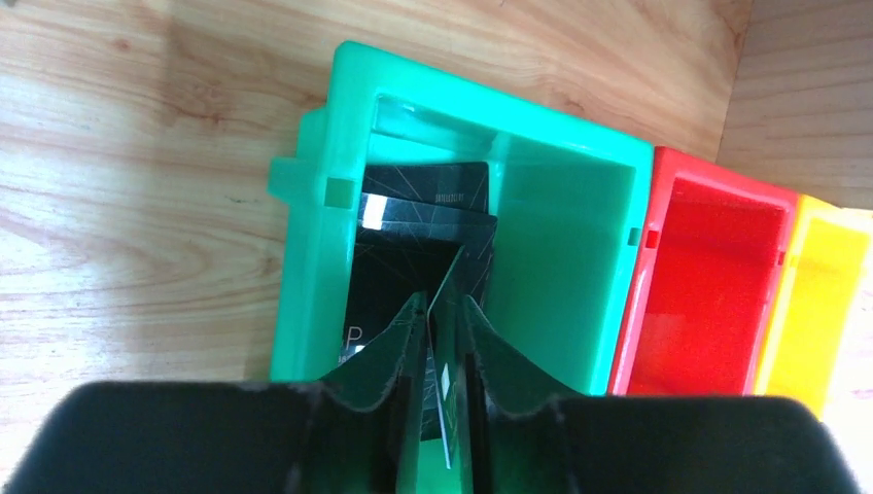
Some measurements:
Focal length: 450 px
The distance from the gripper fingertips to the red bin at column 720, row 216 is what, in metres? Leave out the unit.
0.186

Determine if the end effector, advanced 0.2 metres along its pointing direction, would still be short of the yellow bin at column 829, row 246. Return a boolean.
false

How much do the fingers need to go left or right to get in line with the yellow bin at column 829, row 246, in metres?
right by 0.259

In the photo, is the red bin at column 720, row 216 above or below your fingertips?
above

